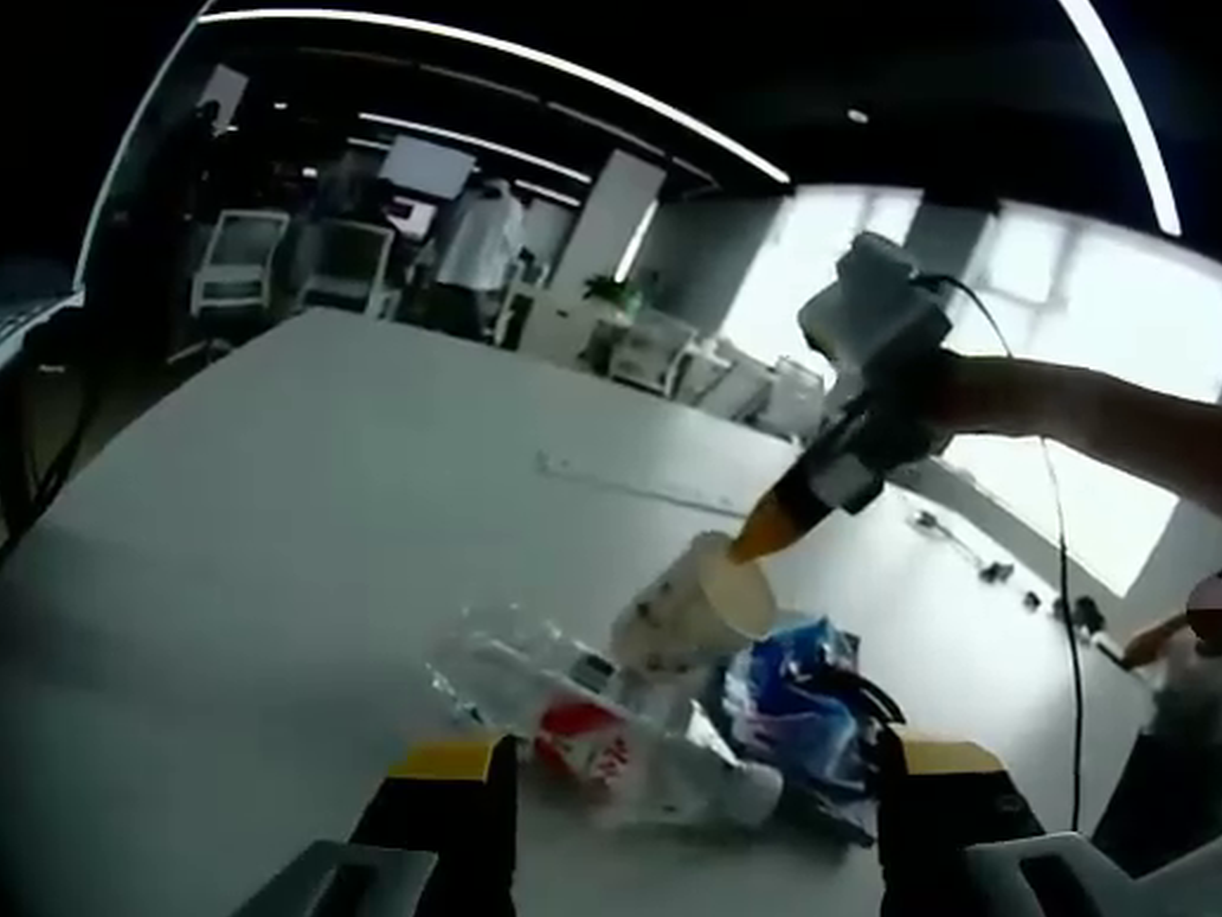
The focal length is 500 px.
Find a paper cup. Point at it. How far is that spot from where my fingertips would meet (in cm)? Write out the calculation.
Where the fingertips would meet: at (672, 717), depth ~ 12.4 cm
Paper cup: at (711, 605), depth ~ 24.3 cm
Ahead = object depth - fingertip depth = 24.3 - 12.4 = 11.9 cm
Right of the fingertips ~ 1.7 cm
Down from the fingertips ~ -1.1 cm
Total distance = sqrt(ahead**2 + right**2 + down**2) = sqrt(11.9**2 + 1.7**2 + (-1.1)**2) = 12.1 cm
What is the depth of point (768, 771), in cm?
21.6
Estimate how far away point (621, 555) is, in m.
0.433
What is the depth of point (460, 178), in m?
2.385
